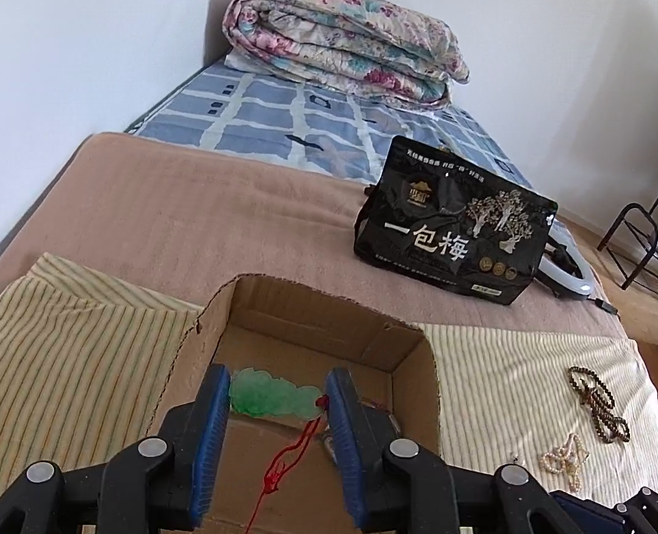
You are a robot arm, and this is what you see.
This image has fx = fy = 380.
What's the distance from my viewpoint to the point at column 398, row 211?
408 millimeters

Depth difference? the point at column 572, row 177 vs. the point at column 57, row 424.
1529 millimeters

Quick check: how far is the point at column 444, row 216 from the point at column 149, row 305?
325 millimeters

depth of the point at column 518, row 208
410 millimeters

